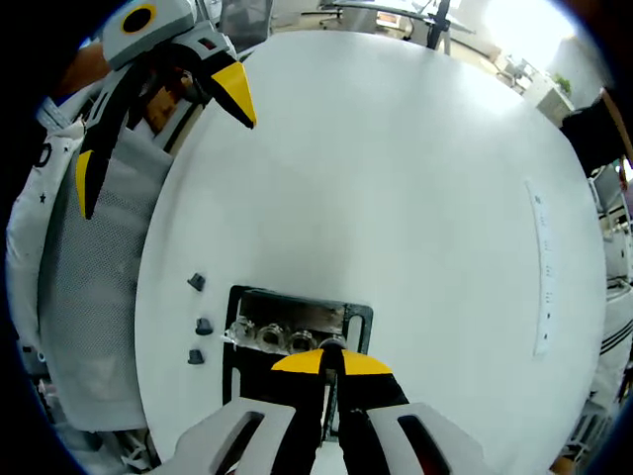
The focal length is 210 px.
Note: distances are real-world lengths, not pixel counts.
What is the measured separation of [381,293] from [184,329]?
213 mm

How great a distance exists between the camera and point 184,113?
3.498ft

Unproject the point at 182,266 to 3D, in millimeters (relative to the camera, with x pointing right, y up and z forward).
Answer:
(-161, -17, 195)

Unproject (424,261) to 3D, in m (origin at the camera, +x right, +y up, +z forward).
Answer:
(0.100, -0.010, 0.196)

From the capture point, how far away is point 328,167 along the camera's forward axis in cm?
21.9

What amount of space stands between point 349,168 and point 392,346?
190 millimetres

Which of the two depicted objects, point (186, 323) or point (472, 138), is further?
point (472, 138)

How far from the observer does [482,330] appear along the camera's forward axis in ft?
0.587

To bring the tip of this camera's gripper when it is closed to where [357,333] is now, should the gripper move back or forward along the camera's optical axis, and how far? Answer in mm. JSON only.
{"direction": "forward", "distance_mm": 55}

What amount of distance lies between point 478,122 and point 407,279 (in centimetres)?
32.9

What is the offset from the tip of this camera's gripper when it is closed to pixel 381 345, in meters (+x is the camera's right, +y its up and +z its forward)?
(0.048, -0.027, 0.054)

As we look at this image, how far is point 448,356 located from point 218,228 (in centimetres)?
28.3

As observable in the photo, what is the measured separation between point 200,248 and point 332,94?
0.278m

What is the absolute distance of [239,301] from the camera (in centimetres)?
18.5

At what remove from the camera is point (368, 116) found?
0.781 feet

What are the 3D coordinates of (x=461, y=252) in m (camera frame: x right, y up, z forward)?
(0.149, -0.001, 0.198)

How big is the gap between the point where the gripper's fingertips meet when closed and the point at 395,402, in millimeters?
72

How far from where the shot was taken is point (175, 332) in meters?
0.180

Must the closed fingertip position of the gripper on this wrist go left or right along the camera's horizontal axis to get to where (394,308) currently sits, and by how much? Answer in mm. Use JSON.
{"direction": "right", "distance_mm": 60}

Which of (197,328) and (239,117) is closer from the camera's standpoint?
(239,117)

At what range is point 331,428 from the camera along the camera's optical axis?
152 millimetres

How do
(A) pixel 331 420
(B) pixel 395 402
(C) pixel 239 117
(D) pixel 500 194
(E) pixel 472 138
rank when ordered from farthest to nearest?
1. (E) pixel 472 138
2. (D) pixel 500 194
3. (A) pixel 331 420
4. (C) pixel 239 117
5. (B) pixel 395 402

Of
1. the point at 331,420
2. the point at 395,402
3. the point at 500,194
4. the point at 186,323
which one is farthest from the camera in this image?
the point at 500,194

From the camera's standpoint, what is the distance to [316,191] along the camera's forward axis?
212 millimetres

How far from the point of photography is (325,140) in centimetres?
22.8

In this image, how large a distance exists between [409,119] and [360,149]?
10.6 centimetres

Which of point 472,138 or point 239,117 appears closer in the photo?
point 239,117
